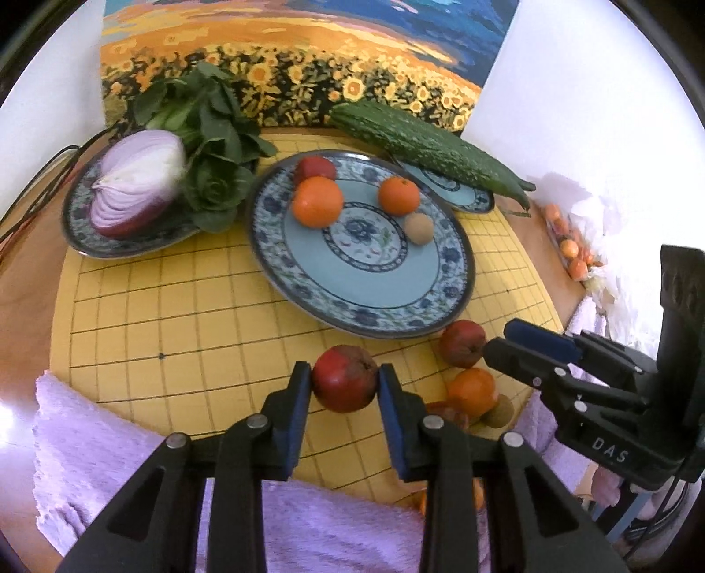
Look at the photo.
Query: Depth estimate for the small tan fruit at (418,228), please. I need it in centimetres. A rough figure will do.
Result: Roughly 19 cm.
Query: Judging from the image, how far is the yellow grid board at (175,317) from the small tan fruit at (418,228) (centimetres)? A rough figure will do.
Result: Roughly 18 cm.
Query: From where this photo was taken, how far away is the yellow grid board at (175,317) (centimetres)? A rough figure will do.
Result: Roughly 14 cm.
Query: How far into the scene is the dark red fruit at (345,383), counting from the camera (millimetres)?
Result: Roughly 106 mm.
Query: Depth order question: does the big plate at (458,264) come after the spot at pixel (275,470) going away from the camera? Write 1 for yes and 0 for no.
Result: 1
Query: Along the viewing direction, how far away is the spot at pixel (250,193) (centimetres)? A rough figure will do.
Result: Roughly 17 cm.
